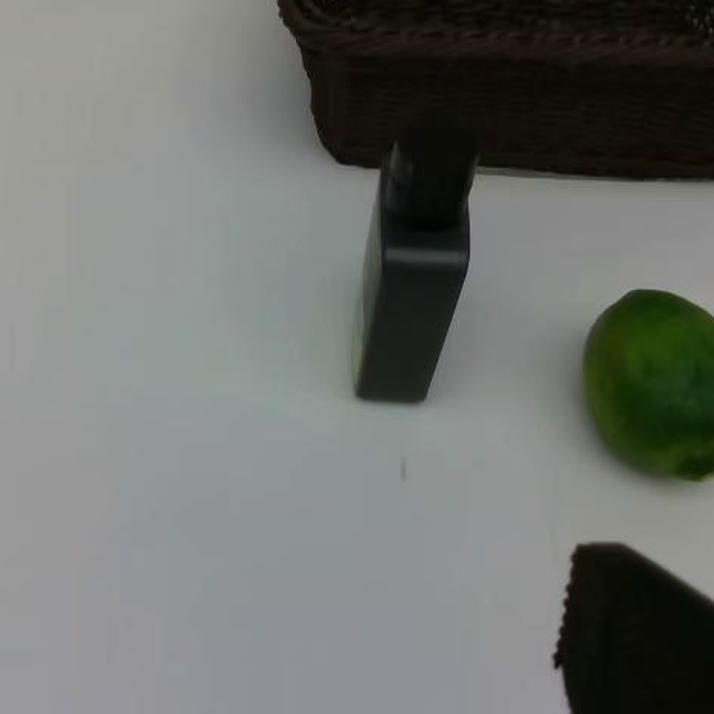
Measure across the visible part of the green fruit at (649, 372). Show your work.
Real size ≈ 8.0 cm
Opposite edges: (649, 290), (649, 475)
Apparent size = 475 − 290 = 185 px
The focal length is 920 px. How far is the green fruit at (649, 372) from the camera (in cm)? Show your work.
Distance = focal length × real size ÷ apparent size = 920 × 8.0 ÷ 185 = 39.8 cm
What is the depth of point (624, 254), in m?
0.492
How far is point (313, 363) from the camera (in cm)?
44.7
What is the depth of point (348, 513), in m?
0.401
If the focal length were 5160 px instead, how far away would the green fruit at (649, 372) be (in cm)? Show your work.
Distance = focal length × real size ÷ apparent size = 5160 × 8.0 ÷ 185 = 223.1 cm
